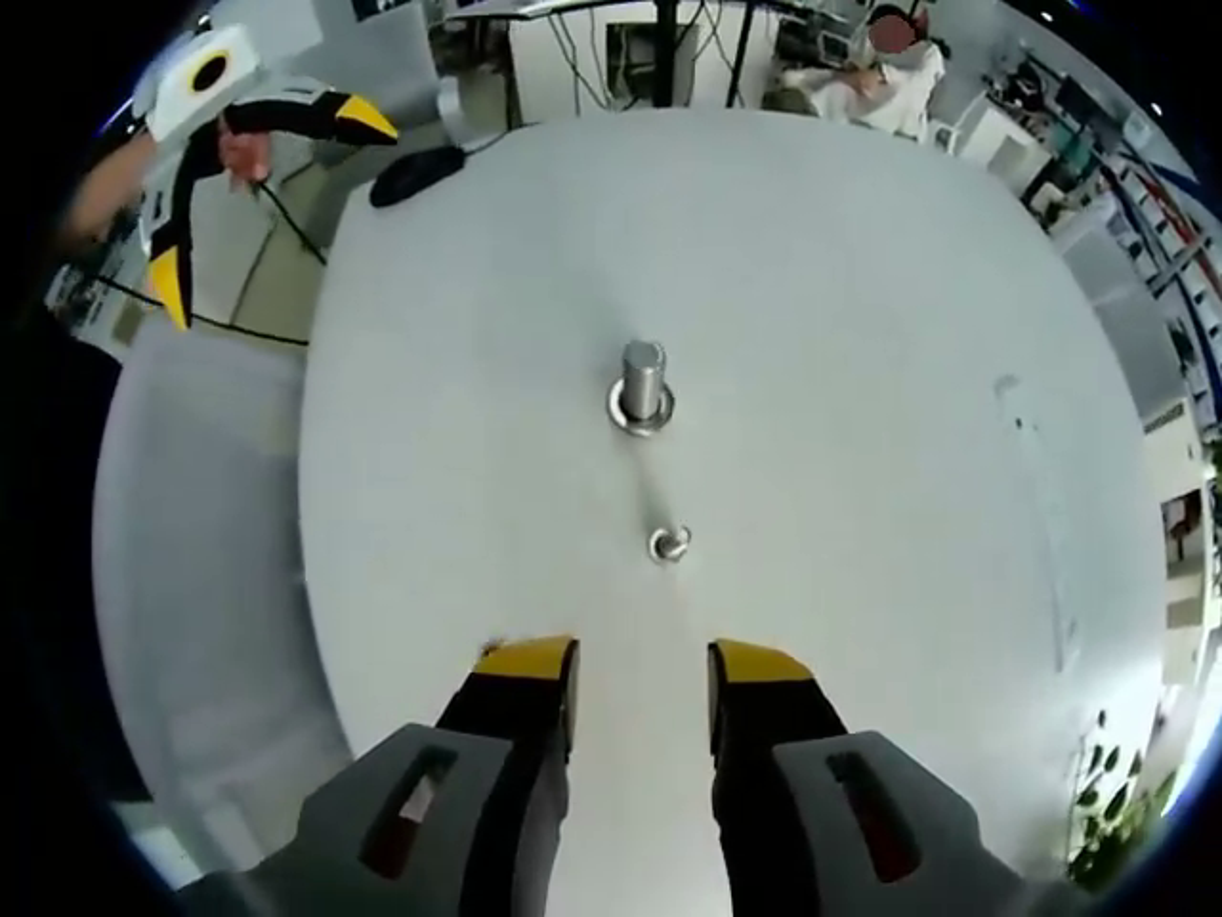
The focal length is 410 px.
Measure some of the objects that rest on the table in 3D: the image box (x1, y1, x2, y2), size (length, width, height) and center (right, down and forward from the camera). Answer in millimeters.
1. silver metal bolt: [607, 340, 674, 437], [35, 27, 67], [13, -31, 202] mm

